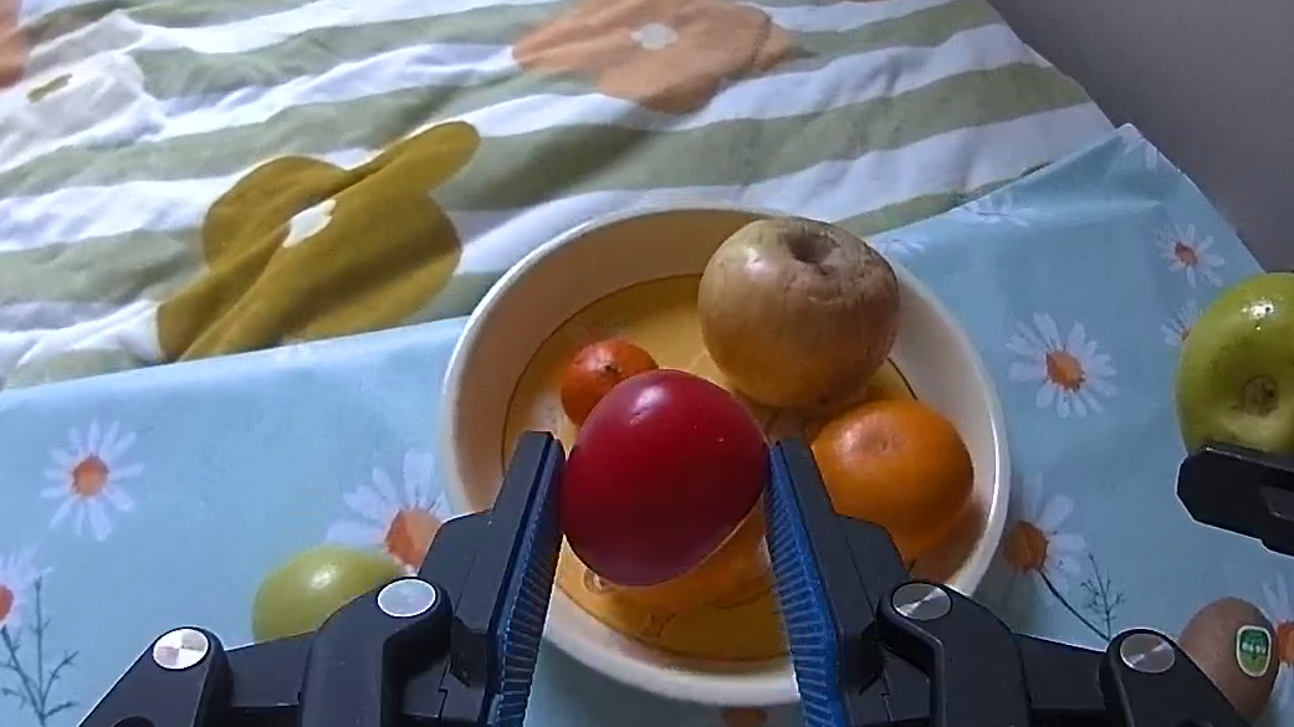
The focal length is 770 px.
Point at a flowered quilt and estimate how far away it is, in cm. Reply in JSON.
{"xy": [301, 126], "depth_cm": 66.5}
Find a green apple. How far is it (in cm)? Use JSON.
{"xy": [1275, 372], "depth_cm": 11.9}
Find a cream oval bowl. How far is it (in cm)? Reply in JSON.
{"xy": [584, 266], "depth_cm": 30.6}
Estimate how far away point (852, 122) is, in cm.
72.8
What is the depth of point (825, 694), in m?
0.072
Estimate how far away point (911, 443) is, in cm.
23.1
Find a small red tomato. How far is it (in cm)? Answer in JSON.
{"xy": [668, 467], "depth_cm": 10.9}
